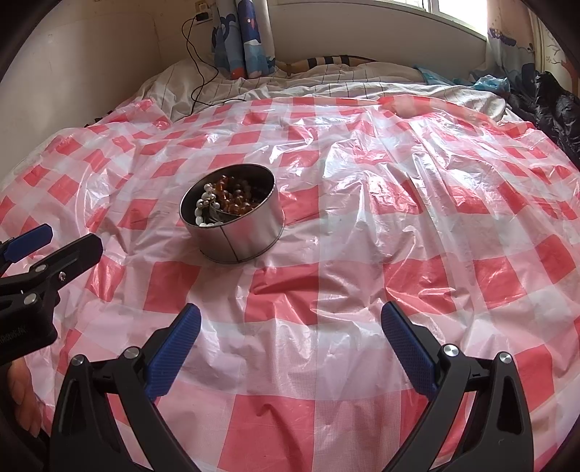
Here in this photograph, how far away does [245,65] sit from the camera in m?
0.645

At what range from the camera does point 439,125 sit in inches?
14.56

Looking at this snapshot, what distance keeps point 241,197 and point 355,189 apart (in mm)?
121

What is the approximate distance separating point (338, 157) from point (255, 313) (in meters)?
0.227

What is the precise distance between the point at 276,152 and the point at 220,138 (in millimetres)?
160

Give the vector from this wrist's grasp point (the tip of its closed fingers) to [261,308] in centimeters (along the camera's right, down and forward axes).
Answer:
(-2.3, 1.2, 3.1)

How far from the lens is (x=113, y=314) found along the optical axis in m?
0.162

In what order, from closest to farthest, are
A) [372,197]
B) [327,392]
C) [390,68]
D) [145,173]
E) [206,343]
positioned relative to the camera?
[327,392], [206,343], [372,197], [145,173], [390,68]

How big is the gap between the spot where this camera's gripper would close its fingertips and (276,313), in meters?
0.033

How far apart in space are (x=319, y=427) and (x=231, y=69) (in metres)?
0.982

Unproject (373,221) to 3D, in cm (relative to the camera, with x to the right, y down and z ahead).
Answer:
(7.8, -2.1, 20.1)

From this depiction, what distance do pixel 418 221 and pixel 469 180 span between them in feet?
0.487

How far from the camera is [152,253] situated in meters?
0.215

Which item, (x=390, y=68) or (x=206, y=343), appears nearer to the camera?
(x=206, y=343)

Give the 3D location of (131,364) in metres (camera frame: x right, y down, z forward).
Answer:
(-0.057, 0.043, 0.055)

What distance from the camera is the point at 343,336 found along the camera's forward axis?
137mm

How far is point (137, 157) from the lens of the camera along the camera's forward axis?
383mm

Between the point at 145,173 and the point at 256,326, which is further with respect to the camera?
the point at 145,173

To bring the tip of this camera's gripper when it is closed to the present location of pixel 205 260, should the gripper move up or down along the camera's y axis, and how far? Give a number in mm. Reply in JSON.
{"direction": "up", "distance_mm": 20}

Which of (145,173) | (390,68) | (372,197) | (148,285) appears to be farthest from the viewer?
(390,68)

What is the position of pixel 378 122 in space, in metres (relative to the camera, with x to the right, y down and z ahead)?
(0.177, -0.246, 0.381)

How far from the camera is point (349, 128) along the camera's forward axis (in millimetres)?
361

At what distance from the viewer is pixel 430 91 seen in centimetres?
47.6

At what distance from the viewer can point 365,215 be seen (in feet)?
0.678

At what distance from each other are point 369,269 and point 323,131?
11.75 inches

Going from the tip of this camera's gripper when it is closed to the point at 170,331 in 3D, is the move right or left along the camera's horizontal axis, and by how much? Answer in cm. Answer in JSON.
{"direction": "left", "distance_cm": 5.3}

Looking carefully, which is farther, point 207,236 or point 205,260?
point 205,260
